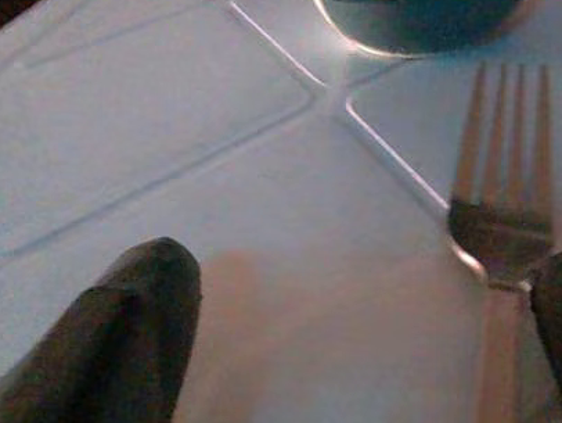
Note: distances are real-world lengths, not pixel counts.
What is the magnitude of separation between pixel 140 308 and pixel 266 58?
5.16 inches

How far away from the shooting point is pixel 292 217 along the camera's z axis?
131mm

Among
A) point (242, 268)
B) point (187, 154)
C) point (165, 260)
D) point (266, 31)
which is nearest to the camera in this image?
point (165, 260)

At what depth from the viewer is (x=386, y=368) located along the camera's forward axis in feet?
0.326

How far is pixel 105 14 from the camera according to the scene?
247 millimetres

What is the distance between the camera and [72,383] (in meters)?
0.062

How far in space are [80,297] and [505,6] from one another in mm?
151

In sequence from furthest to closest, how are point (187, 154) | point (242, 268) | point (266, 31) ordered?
point (266, 31) > point (187, 154) > point (242, 268)

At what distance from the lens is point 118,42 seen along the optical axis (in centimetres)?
22.1

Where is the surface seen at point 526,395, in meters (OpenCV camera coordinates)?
(0.041, 0.031, 0.090)

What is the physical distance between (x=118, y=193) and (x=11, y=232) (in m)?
0.027

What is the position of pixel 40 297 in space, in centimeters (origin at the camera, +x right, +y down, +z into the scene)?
(-5.2, 1.9, 12.4)

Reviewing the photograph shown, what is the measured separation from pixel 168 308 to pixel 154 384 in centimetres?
1.2

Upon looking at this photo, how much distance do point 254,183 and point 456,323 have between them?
62 mm

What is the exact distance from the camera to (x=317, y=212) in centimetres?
13.0

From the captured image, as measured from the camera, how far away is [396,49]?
0.170 meters

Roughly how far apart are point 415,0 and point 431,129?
38 mm

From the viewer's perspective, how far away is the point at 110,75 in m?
0.200

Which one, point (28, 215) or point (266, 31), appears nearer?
point (28, 215)

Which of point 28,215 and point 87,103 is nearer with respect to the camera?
point 28,215

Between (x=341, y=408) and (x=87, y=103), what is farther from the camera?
(x=87, y=103)

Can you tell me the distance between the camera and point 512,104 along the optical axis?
0.481ft

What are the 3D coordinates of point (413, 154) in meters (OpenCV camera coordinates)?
(0.033, -0.014, 0.139)
